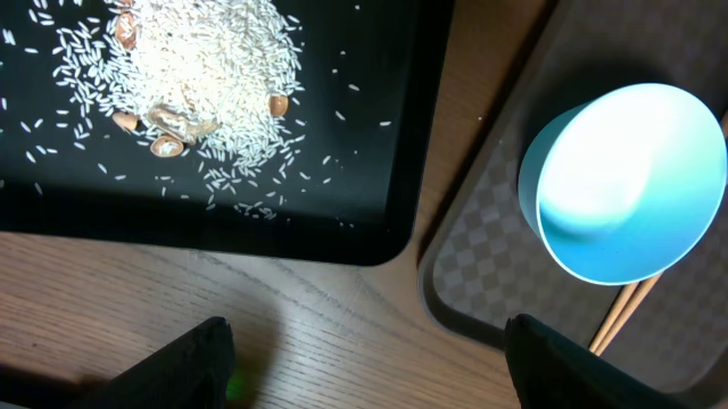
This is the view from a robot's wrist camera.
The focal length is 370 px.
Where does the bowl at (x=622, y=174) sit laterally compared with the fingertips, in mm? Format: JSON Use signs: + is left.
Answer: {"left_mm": -181}
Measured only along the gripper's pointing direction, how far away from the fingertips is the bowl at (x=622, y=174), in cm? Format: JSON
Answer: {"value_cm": 17.1}
